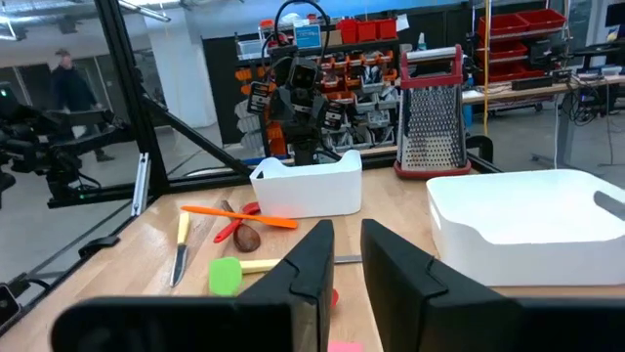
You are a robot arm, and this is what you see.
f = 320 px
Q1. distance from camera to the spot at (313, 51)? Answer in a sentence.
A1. I'd estimate 2196 millimeters.

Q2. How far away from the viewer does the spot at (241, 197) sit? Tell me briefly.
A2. Estimated at 697 millimeters.

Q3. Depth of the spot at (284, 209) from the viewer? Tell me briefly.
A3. Close to 552 millimeters.

